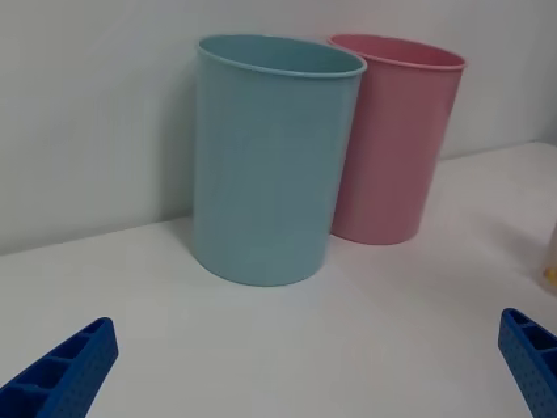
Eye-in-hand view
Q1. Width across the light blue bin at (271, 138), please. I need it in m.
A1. From the image, the width of the light blue bin at (271, 138) is estimated at 0.14 m.

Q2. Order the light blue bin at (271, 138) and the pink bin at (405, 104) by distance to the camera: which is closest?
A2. Looking at the light blue bin at (271, 138) and the pink bin at (405, 104), the camera sits closer to the light blue bin.

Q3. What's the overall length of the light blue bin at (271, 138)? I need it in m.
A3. The estimate for the length of the light blue bin at (271, 138) is 0.26 m.

